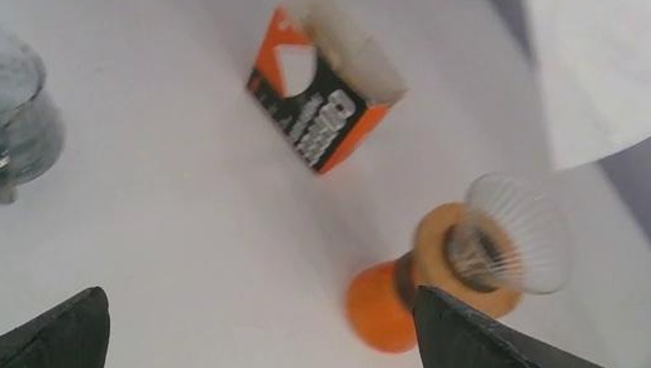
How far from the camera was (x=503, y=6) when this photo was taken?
967 millimetres

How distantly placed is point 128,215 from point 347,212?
0.233 metres

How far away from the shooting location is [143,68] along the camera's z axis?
0.566 meters

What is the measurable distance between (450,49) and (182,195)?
484mm

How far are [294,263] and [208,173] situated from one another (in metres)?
0.125

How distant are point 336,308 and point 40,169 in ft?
0.988

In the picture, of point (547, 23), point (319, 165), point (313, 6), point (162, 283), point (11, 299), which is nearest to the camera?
point (547, 23)

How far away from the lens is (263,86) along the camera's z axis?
23.05 inches

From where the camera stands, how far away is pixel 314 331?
0.502 meters

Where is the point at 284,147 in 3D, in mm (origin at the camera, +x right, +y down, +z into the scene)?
(-47, -40, 597)

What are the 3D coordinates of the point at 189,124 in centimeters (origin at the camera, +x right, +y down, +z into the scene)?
(-14.3, -6.2, 55.6)

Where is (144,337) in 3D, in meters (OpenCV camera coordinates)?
(-0.153, 0.129, 0.430)

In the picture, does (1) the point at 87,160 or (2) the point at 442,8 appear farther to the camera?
(2) the point at 442,8

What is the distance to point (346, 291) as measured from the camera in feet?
1.772

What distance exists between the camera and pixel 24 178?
1.422 feet

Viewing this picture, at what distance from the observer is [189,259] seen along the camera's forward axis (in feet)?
1.579

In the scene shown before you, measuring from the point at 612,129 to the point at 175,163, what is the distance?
37.3cm

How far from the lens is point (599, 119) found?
0.299 meters

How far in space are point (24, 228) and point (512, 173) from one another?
0.591m

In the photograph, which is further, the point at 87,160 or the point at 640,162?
the point at 640,162

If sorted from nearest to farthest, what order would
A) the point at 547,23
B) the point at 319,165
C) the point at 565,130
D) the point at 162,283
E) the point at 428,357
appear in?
the point at 428,357
the point at 547,23
the point at 565,130
the point at 162,283
the point at 319,165

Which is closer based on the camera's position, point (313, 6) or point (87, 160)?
point (87, 160)

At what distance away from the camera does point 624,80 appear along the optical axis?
11.29 inches
